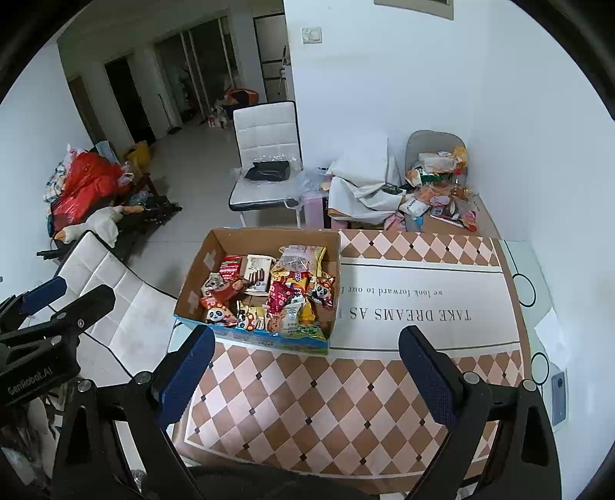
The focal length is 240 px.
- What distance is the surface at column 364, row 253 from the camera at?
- 0.613 meters
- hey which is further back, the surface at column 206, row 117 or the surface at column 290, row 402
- the surface at column 206, row 117
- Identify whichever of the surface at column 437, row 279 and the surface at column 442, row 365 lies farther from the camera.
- the surface at column 437, row 279
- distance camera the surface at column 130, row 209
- 1.444 meters
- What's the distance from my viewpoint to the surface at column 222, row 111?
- 2.938 meters
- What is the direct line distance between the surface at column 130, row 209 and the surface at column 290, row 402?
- 1.815 meters
